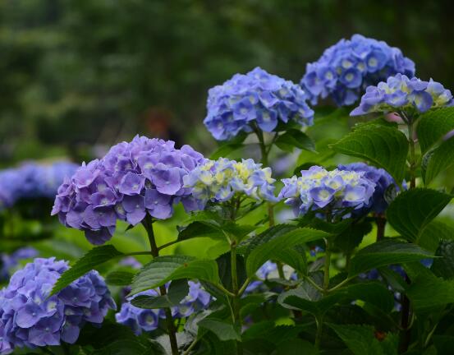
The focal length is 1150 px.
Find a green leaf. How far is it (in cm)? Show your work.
Pixel: (174, 271)
Opposite edges: (134, 278), (217, 265)
Apparent size = √((217 − 134)² + (278 − 265)²) = 84 px
Physical size ≈ 10.0 cm
Distance from the camera = focal length × physical size / apparent size = 1150 × 10.0 / 84 = 136.9 cm
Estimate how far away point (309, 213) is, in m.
1.432
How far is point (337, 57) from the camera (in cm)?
183.1
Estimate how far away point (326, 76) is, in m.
1.845
